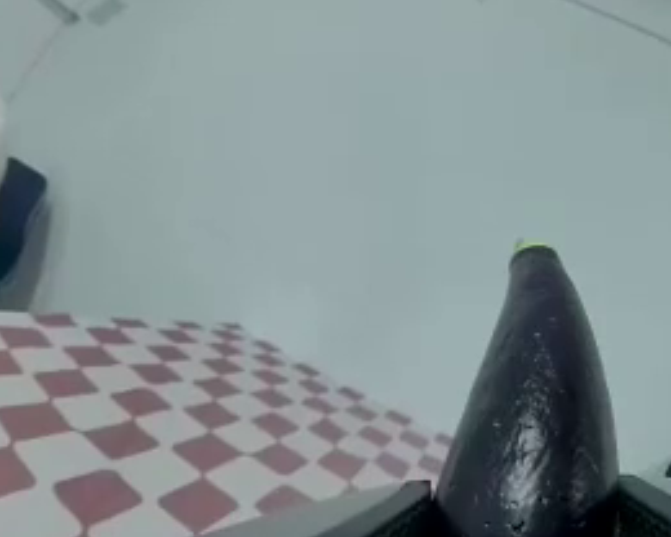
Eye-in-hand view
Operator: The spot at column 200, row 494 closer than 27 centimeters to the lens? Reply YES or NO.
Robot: NO
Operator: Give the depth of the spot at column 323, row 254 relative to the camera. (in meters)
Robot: Looking through the camera, the spot at column 323, row 254 is about 1.161 meters away.
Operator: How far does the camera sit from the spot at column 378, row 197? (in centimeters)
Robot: Measured from the camera, the spot at column 378, row 197 is 111.9 centimeters away.
